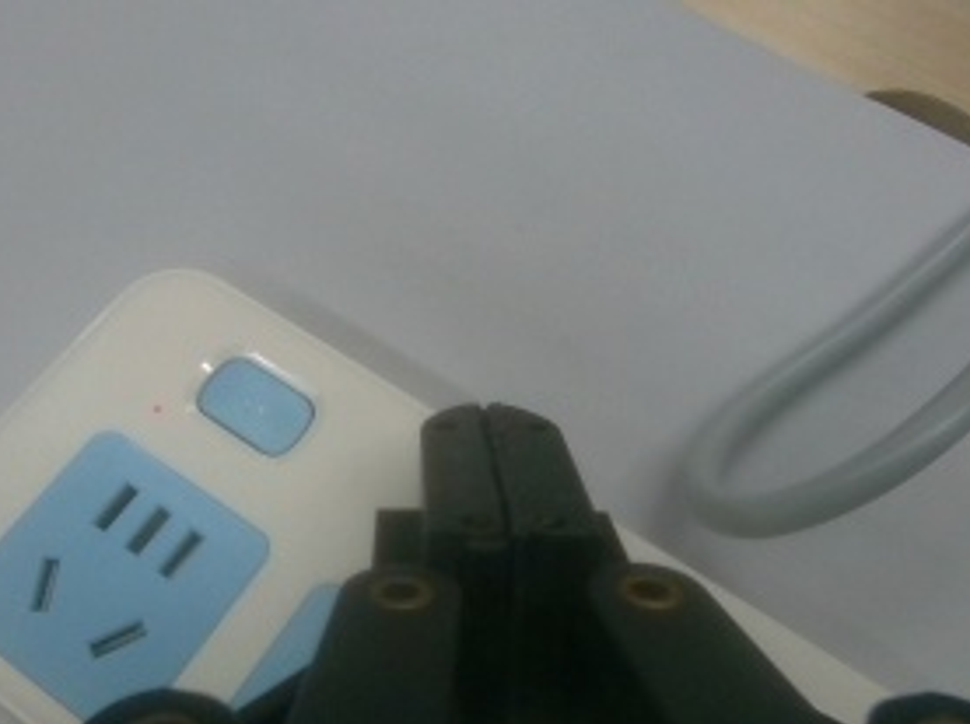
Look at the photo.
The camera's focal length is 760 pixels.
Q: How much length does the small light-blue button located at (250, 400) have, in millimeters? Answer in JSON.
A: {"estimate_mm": 18}
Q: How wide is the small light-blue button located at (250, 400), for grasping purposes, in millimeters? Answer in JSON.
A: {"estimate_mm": 11}
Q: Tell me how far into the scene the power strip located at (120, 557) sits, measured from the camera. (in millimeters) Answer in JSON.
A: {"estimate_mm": 111}
